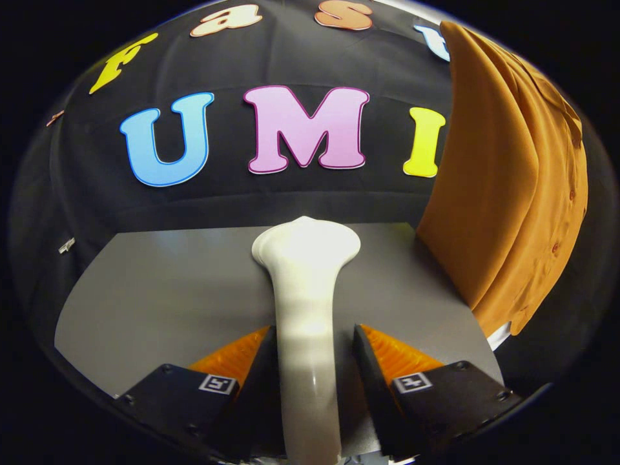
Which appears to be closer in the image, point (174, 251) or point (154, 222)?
point (174, 251)

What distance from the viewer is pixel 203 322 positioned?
0.488ft

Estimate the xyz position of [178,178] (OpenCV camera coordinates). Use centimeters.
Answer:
(-38.7, -18.6, 51.8)

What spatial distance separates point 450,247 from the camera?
0.19m

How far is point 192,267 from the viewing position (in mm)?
209

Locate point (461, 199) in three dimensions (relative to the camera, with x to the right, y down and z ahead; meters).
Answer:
(0.143, -0.038, 0.162)

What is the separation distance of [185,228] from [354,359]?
0.67 m

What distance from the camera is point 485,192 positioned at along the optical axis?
128mm

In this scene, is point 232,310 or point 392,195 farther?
point 392,195

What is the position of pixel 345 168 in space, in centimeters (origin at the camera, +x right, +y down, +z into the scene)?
(10.3, -21.8, 59.8)

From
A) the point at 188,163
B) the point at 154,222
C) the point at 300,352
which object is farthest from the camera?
the point at 154,222

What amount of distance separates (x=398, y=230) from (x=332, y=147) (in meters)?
0.40

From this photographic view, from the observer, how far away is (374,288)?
0.18 metres

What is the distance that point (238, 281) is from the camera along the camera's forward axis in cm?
19.4

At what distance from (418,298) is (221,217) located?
1.982 ft

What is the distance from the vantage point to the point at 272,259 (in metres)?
0.19

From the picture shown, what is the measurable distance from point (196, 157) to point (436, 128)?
77.2 centimetres

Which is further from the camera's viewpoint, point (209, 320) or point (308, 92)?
point (308, 92)

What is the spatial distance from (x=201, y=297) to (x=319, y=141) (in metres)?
0.53

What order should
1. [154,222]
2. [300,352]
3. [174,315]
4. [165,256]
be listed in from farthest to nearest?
[154,222] > [165,256] > [174,315] > [300,352]

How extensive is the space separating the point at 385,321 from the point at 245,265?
15.1 cm

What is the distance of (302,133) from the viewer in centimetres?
52.3

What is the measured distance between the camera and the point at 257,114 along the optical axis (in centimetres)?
46.8
